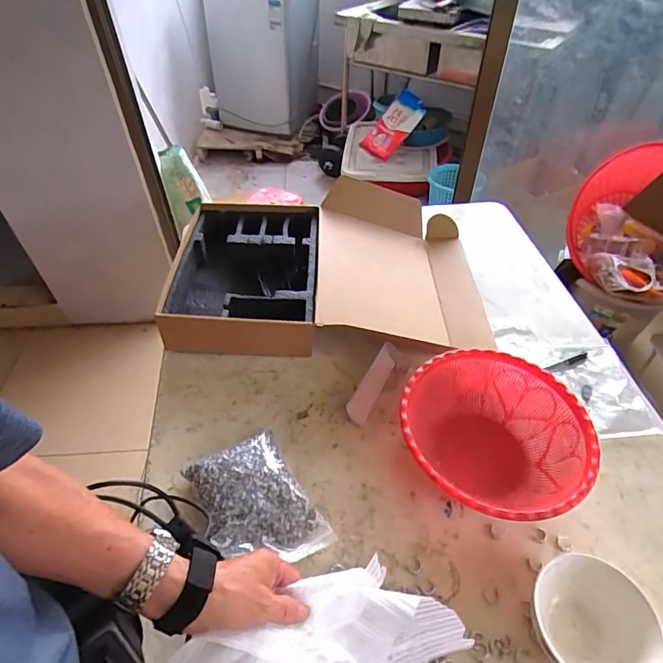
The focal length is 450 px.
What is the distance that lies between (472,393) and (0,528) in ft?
1.97

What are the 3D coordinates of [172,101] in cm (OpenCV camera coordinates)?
(-88.3, -127.9, 248.3)

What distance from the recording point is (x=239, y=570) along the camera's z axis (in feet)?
1.28

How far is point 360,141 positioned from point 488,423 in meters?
2.10

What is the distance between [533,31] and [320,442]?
6.123ft

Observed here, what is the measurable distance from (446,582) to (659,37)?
168.8 cm

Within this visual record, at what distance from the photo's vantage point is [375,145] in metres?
2.34

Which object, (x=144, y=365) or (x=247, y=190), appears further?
(x=247, y=190)

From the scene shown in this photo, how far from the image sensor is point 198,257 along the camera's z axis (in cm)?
89.7

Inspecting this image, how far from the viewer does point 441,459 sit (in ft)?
2.17

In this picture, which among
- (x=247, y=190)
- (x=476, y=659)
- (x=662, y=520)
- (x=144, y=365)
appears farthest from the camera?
(x=247, y=190)

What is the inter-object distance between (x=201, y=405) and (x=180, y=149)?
112.2 cm

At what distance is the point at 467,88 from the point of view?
2123mm

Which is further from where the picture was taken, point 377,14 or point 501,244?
point 377,14

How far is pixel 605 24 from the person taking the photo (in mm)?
1244

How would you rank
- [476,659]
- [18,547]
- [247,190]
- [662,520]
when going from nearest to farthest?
[18,547]
[476,659]
[662,520]
[247,190]

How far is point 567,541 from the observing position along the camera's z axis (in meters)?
0.58

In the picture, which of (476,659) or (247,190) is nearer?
(476,659)

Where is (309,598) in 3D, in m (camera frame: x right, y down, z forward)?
(-0.021, 0.255, 0.425)

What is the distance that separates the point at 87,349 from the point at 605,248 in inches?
74.33

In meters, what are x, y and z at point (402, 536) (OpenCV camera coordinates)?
(0.093, 0.269, 0.588)

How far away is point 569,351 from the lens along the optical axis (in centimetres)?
80.6

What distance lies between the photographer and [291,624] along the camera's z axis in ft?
1.35
